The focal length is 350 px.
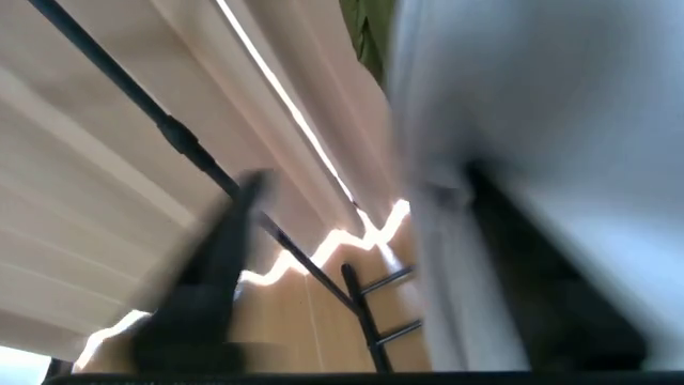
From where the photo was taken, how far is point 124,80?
1.327 feet

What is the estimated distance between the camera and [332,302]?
3.739 ft

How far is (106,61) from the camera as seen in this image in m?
0.384

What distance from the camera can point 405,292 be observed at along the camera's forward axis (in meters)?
1.066
